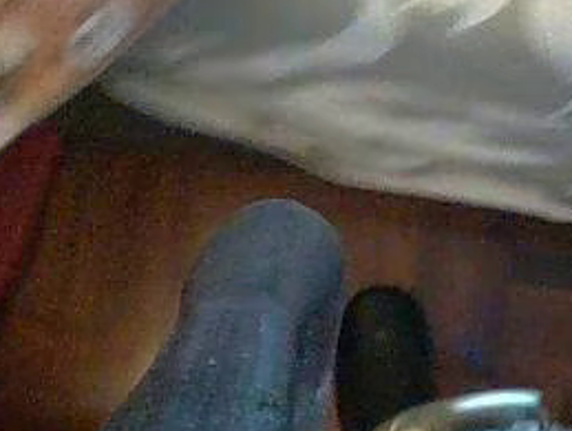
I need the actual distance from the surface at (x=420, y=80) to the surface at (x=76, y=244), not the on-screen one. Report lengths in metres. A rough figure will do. 0.43
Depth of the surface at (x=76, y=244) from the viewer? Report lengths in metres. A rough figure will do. 0.69
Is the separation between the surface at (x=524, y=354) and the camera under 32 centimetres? no
